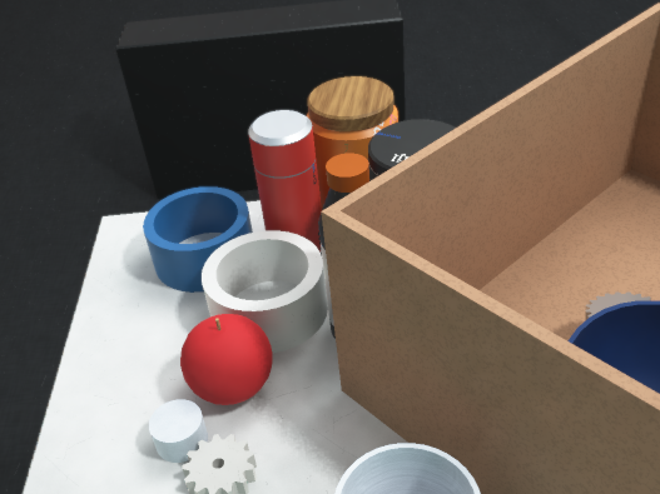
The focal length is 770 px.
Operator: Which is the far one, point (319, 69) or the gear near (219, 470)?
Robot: Point (319, 69)
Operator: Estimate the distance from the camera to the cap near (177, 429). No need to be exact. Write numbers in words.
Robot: Five hundred thirty-eight millimetres
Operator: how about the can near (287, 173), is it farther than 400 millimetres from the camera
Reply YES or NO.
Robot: YES
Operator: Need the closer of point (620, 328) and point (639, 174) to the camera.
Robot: Point (620, 328)
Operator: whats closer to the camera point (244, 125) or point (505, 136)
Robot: Point (505, 136)
